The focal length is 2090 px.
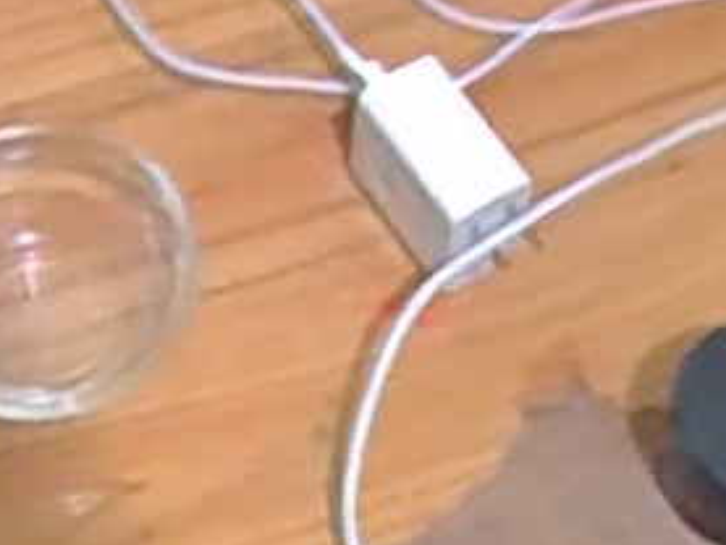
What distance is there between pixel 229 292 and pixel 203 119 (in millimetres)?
62

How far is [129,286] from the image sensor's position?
24.26 inches

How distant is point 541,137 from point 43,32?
16.1cm

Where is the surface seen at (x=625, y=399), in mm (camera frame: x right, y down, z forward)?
(76, 37, 609)

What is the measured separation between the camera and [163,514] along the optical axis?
1.922 feet

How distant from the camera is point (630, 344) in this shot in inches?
24.25

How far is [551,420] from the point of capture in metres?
0.60

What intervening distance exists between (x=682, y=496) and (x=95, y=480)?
165 millimetres

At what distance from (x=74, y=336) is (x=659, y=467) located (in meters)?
0.17

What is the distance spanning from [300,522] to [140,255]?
0.311 feet

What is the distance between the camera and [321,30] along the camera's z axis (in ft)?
2.20

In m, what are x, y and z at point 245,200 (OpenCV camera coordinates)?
(-0.036, -0.022, 0.638)

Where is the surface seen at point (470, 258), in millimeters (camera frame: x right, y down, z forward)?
(30, -4, 586)

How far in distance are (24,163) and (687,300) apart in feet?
0.66

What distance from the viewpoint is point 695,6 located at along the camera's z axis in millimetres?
662

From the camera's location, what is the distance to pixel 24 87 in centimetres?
65.3

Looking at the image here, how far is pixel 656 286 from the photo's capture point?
2.047ft

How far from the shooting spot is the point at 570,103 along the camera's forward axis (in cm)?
65.4
